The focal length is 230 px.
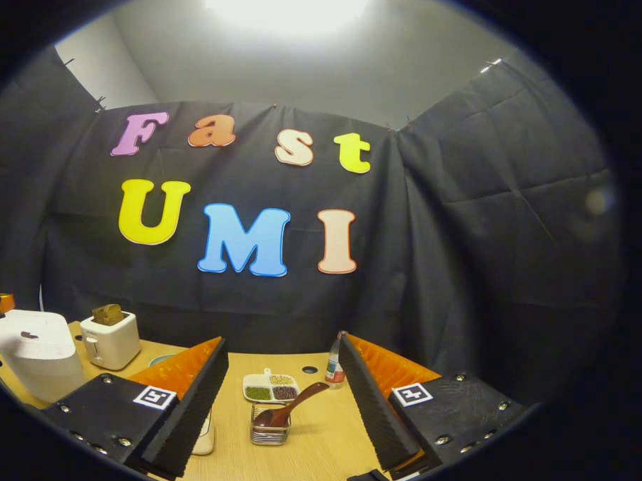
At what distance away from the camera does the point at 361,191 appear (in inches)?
41.85

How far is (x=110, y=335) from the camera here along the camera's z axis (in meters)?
0.346

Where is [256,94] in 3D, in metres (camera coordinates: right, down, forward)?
(-0.656, -1.962, 2.081)

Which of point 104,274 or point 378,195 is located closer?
point 104,274

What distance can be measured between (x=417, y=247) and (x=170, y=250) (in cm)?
99.9

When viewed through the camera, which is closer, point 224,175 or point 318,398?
point 318,398

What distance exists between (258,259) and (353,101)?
233.2 centimetres

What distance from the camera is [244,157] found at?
2.970 feet

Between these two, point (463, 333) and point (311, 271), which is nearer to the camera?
point (463, 333)

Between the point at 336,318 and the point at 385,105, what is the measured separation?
2.497 metres

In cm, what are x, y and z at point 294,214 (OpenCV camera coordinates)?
(-10.7, -12.2, 93.5)

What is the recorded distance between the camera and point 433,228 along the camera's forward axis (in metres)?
0.894

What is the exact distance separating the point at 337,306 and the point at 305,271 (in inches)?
8.77

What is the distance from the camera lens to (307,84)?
1925 mm

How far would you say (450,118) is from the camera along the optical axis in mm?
829

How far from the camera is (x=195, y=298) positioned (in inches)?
29.45

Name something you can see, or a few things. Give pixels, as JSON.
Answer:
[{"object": "chopstick holder", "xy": [270, 432]}]

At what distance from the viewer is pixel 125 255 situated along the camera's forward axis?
25.90 inches
